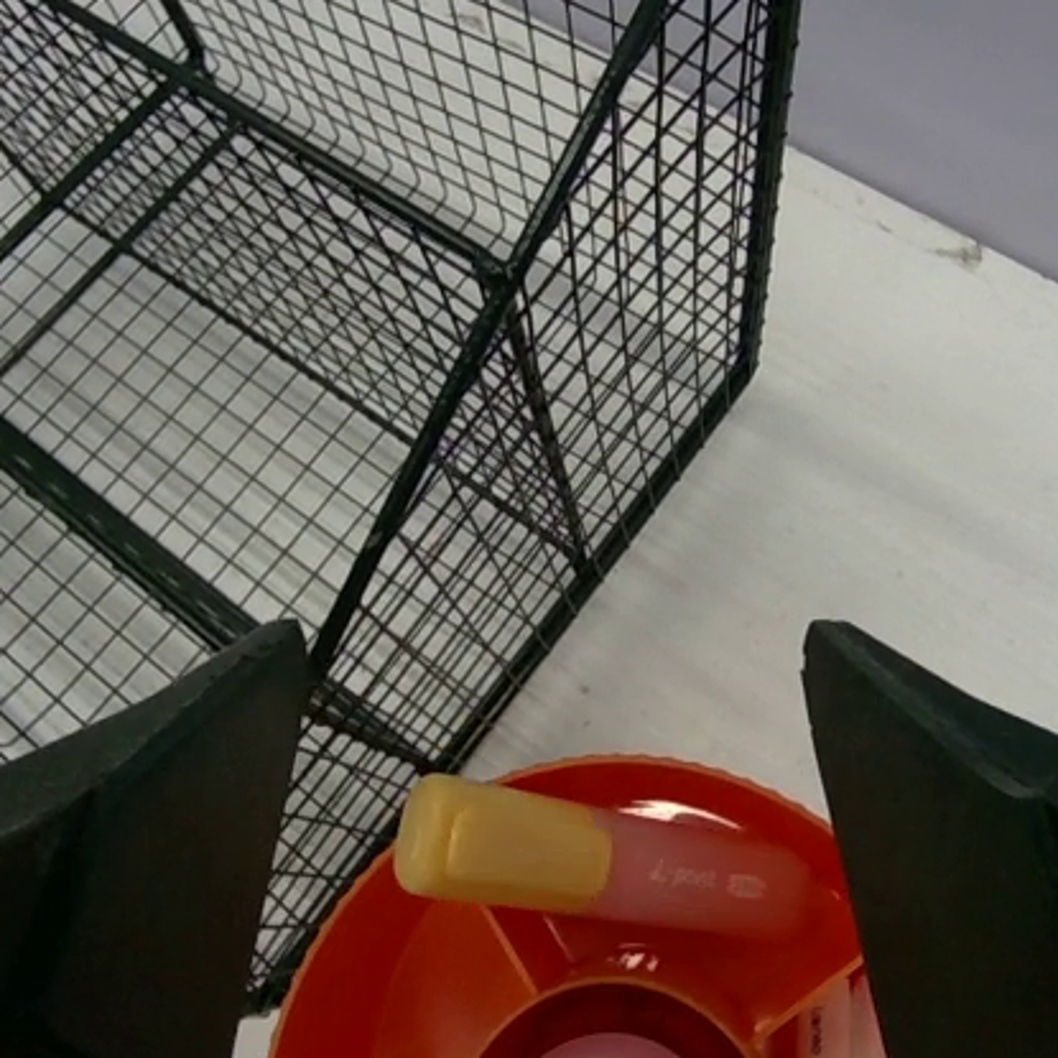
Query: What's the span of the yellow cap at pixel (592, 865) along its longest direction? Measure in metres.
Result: Somewhere around 0.043 m.
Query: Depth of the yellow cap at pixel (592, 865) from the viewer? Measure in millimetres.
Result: About 204 mm.
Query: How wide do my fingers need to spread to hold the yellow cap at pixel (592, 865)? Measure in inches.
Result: Around 0.9 in across.
